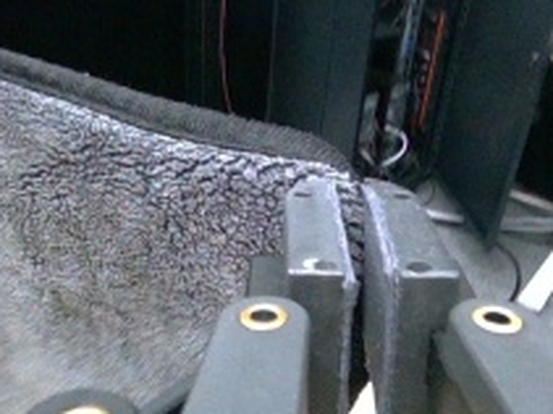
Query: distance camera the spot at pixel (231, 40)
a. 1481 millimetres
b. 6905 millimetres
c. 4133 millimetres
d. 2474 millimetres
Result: a
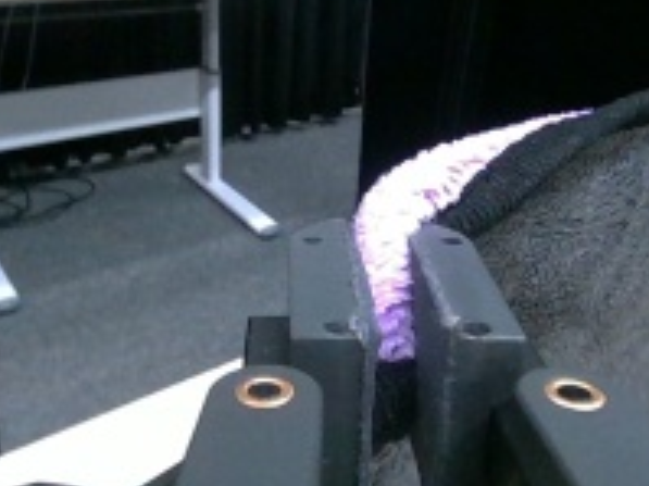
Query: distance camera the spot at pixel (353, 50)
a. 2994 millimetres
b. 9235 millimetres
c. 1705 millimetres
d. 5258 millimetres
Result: a
